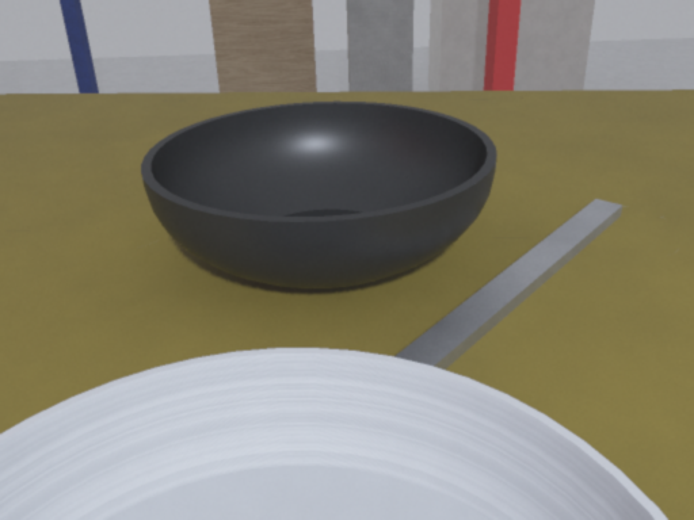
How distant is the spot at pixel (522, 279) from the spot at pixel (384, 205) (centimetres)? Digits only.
7.8
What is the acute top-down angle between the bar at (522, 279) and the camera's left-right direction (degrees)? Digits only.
50
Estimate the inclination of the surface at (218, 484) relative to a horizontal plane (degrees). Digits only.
0
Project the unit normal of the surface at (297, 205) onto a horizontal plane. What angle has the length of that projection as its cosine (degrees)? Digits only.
62
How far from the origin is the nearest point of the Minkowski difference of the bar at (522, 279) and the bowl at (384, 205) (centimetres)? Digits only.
1.7
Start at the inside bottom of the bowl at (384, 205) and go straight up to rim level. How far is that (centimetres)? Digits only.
3.8
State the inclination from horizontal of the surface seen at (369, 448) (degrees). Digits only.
83
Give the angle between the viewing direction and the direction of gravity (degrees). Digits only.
62
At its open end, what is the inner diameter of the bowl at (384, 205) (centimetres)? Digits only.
11.9
